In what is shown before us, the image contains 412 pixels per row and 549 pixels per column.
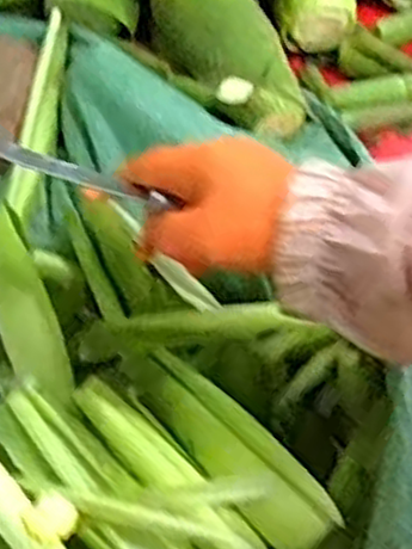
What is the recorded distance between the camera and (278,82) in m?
0.647

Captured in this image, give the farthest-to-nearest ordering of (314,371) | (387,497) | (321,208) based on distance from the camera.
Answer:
(314,371) → (387,497) → (321,208)

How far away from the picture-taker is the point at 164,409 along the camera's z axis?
63.5 centimetres

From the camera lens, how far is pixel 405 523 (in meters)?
0.582

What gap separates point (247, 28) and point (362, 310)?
0.305m

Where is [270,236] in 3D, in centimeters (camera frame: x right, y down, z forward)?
(3.4, -2.0, 44.4)

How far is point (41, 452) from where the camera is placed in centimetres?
62.1

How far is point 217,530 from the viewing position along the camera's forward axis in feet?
2.005

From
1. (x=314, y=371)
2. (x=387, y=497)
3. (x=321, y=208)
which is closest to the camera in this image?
(x=321, y=208)

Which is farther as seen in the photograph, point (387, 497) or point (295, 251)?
point (387, 497)

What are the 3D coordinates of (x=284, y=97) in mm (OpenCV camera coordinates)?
(61, -138, 646)

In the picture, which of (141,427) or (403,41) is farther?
(403,41)

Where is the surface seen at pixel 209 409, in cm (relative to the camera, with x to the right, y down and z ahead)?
(0.2, 9.9, 63.9)

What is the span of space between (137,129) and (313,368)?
238mm

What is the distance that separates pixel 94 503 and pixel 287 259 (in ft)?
0.874

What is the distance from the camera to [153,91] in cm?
63.6

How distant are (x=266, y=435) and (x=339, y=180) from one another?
0.261 m

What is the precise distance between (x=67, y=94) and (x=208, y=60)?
0.120m

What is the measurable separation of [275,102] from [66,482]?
32.4 cm

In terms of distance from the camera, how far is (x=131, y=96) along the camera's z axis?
62.8cm

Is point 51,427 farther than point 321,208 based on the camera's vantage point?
Yes

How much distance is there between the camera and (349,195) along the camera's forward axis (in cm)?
43.1

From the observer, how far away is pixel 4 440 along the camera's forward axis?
24.47 inches
